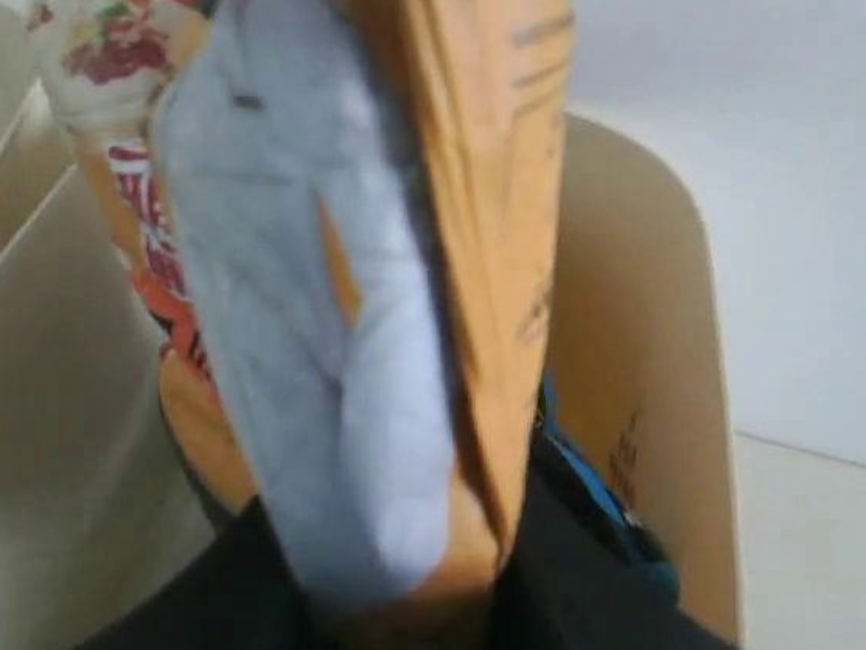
**Question:** how far do my fingers have to go to hit the bag located at [363, 258], each way
**Answer:** left: 3 mm, up: 52 mm, back: 41 mm

